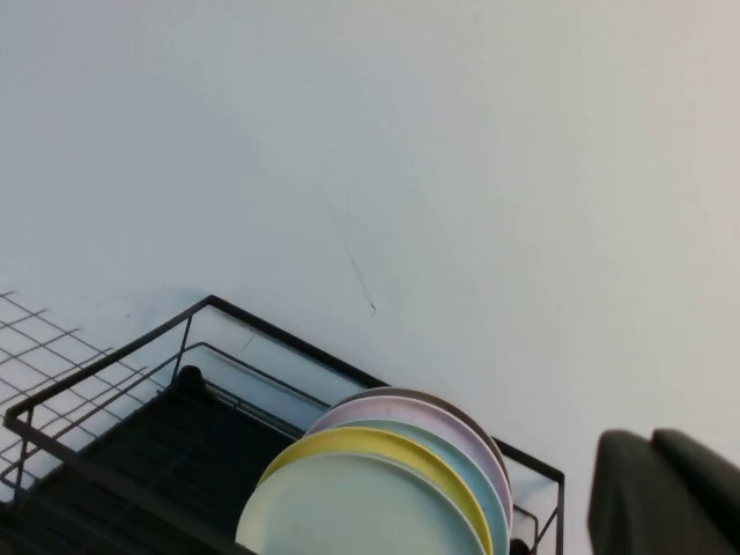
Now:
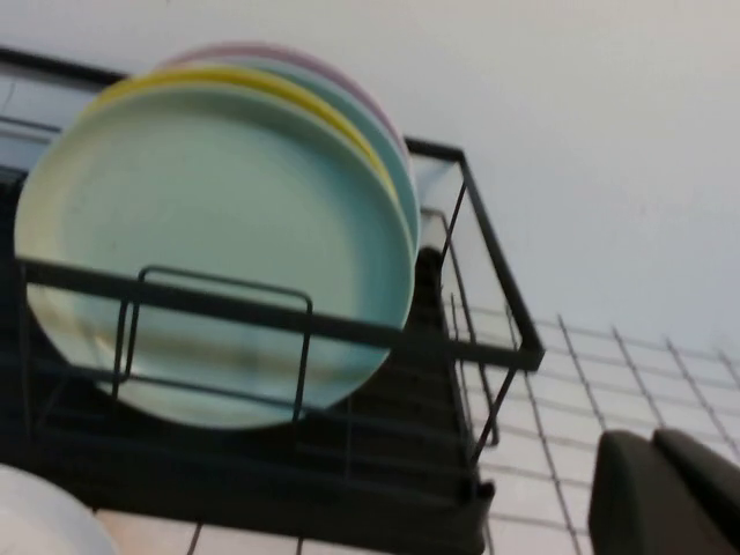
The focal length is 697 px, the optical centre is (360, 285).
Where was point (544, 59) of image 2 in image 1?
hidden
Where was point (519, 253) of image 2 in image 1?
out of view
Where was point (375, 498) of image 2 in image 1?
out of view
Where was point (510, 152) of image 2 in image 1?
hidden
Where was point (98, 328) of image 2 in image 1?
out of view
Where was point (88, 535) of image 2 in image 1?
out of view
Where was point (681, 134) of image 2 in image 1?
out of view
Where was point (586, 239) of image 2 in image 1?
out of view
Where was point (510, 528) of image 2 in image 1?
out of view
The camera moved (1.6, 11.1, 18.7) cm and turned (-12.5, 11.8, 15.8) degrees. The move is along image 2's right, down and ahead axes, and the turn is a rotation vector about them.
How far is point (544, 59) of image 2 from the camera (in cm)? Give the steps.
Same point in image 1: hidden, so can't triangulate
Depth ≈ 44.3 cm
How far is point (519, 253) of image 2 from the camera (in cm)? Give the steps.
Same point in image 1: out of view, so can't triangulate
Depth ≈ 52.0 cm
